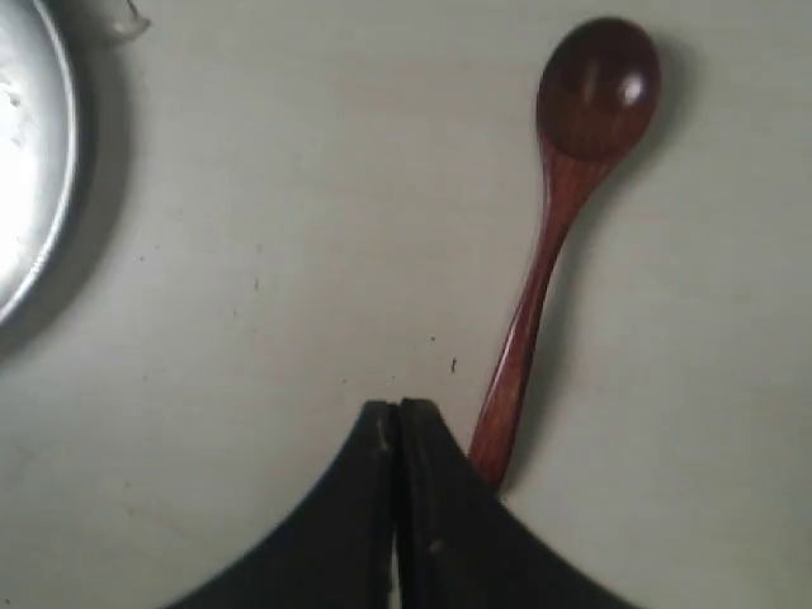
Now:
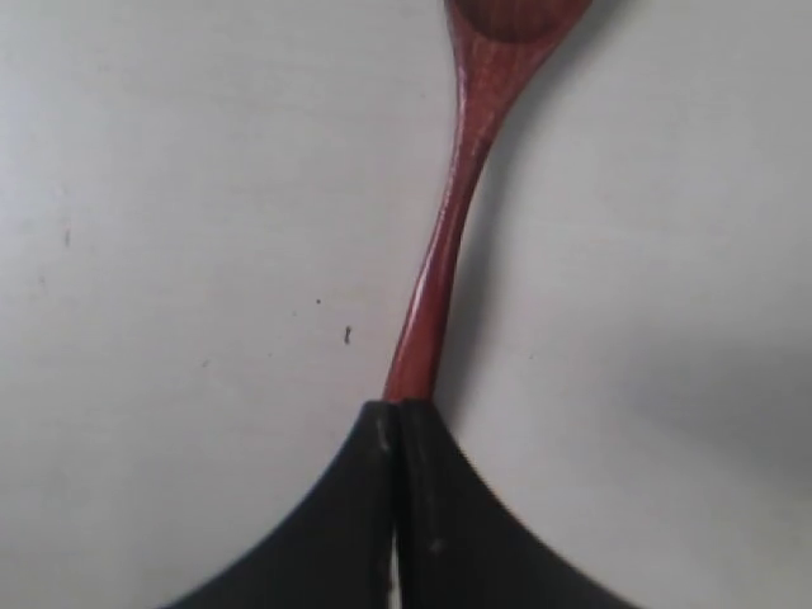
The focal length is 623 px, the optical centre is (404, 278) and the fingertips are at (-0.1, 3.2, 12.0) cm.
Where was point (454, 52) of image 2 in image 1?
[543, 166]
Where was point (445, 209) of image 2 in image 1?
[533, 275]
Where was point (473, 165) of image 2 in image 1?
[557, 244]
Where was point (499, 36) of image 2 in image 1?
[575, 155]
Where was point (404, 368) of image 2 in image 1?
[497, 393]
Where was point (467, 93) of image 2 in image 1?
[552, 193]
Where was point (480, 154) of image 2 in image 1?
[561, 235]
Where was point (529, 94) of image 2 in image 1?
[599, 197]
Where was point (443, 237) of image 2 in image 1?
[530, 295]
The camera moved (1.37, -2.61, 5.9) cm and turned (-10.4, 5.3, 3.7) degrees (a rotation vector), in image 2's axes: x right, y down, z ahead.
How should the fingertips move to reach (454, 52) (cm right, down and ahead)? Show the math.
In image 1: (543, 166)
Lens distortion: small
With the camera's turn undone = (543, 166) rotated by (10.4, -5.3, -3.7) degrees = (478, 39)
Disparity in x = 478 - 454 = 24 px
Pixels from centre = 478 - 404 = 74 px
Depth = (focal length * move right - pixels from centre * move ahead) / disparity = (623 * 1.37 - 74 * 5.9) / 24 = (853.51 - 436.6) / 24 = 416.91 / 24 = 17.4 cm
Right of the camera = (x - centre x) * depth / focal length = (454 - 404) * 17.4 / 623 = 1.4 cm
Down from the camera = (y - centre y) * depth / focal length = (52 - 278) * 17.4 / 623 = -6.3 cm
From the fingertips = (right, down, depth) - fingertips = (1.4, -6.3, 17.4) - (-0.1, 3.2, 12.0) = (1.5, -9.5, 5.4) cm
Is that point where the fingertips would close? no
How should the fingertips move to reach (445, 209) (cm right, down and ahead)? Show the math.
In image 1: (533, 275)
Lens distortion: small
With the camera's turn undone = (533, 275) rotated by (10.4, -5.3, -3.7) degrees = (471, 155)
Disparity in y = 155 - 209 = -54 px
Pixels from centre = 155 - 278 = -123 px
Depth = (focal length * move down - pixels from centre * move ahead) / disparity = (623 * (-2.61) - (-123) * 5.9) / (-54) = (-1626.03 - (-725.7)) / (-54) = -900.33 / (-54) = 16.7 cm
Right of the camera = (x - centre x) * depth / focal length = (445 - 404) * 16.7 / 623 = 1.1 cm
Down from the camera = (y - centre y) * depth / focal length = (209 - 278) * 16.7 / 623 = -1.8 cm
From the fingertips = (right, down, depth) - fingertips = (1.1, -1.8, 16.7) - (-0.1, 3.2, 12.0) = (1.2, -5.0, 4.7) cm
Is that point where the fingertips would close? no
